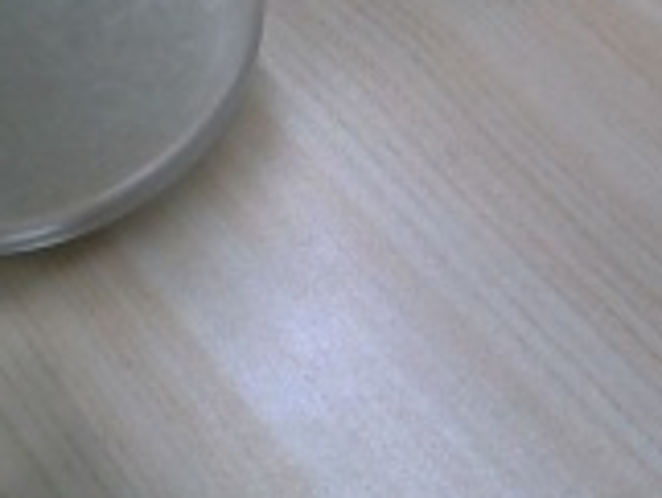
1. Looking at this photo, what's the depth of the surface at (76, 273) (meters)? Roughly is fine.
Its depth is about 0.14 m.
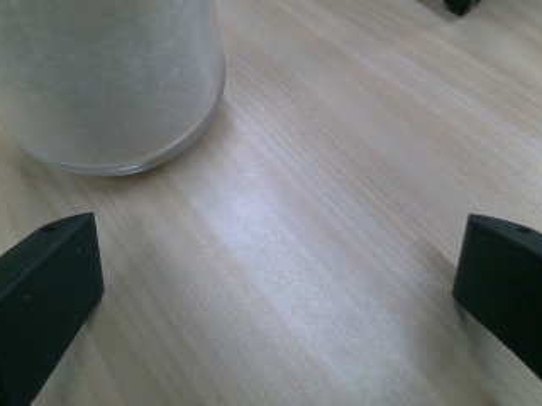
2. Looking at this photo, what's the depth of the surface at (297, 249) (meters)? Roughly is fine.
Its depth is about 0.13 m.
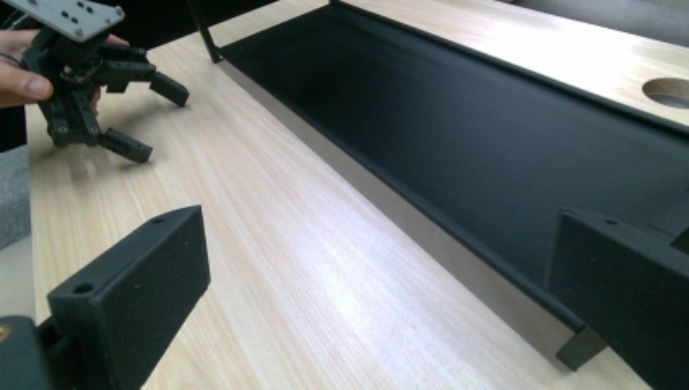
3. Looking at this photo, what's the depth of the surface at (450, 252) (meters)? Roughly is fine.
Its depth is about 0.22 m.
